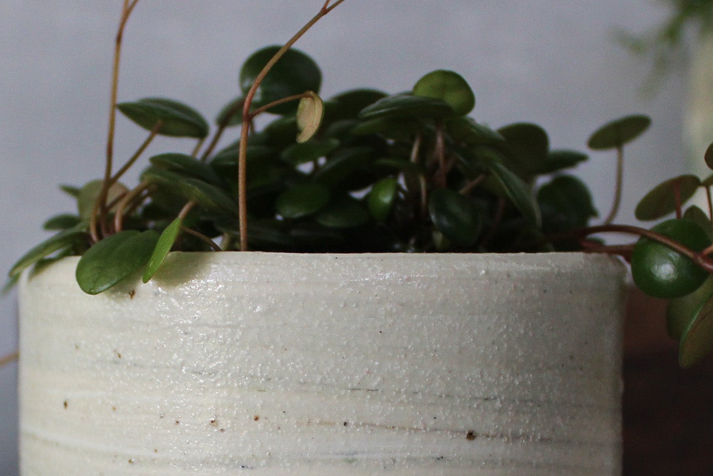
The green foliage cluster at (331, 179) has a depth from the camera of 337 millimeters.
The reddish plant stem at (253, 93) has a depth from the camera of 302 millimeters.
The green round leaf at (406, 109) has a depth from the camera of 306 millimeters.
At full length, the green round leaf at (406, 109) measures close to 15 millimeters.
